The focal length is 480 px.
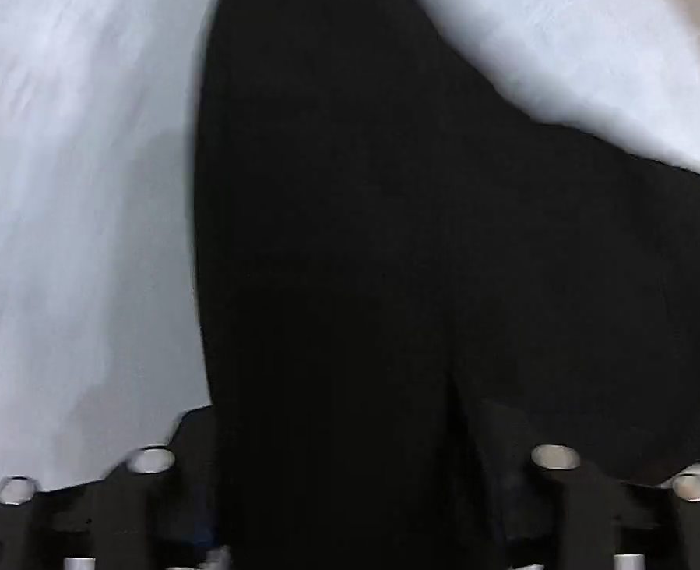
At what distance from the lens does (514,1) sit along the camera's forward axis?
30.2cm

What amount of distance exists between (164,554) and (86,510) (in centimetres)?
2.0

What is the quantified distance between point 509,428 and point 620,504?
0.105ft

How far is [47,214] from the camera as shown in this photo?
0.122 meters

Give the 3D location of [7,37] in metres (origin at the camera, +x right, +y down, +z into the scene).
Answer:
(-0.122, -0.084, 0.121)

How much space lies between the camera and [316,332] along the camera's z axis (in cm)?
12.7

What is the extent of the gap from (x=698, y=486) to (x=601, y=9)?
54.2cm

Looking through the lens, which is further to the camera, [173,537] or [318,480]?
[318,480]

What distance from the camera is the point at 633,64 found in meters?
0.419

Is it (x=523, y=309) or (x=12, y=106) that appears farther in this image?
(x=523, y=309)

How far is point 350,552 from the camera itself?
0.108 metres

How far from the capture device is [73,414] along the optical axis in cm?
11.4

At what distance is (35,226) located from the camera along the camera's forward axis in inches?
4.71

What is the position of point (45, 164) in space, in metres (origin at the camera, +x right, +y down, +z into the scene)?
(-0.095, -0.035, 0.125)

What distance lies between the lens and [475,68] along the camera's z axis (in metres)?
0.243

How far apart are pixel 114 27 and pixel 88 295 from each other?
10.0cm

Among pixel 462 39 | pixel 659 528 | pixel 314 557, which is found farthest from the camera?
pixel 462 39
